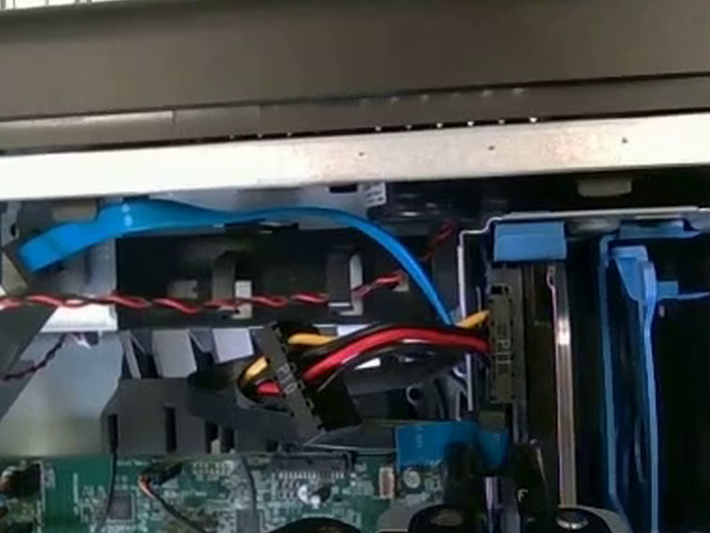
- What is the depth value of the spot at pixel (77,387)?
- Looks like 0.363 m.
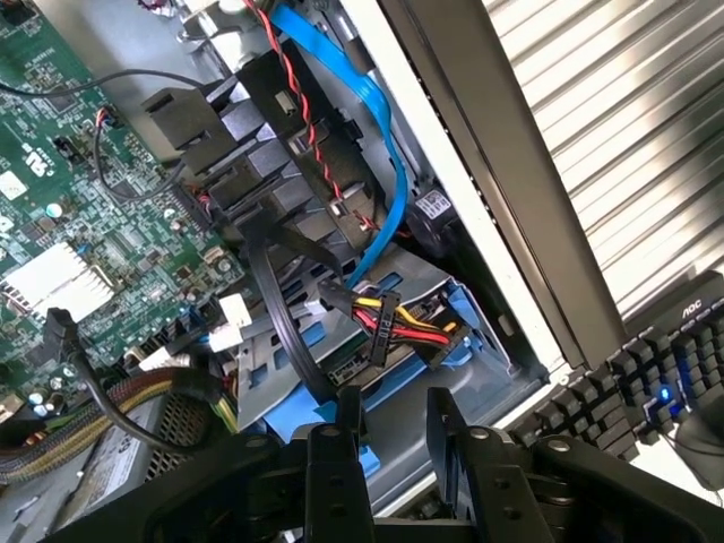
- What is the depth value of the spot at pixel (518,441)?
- Looks like 0.393 m.
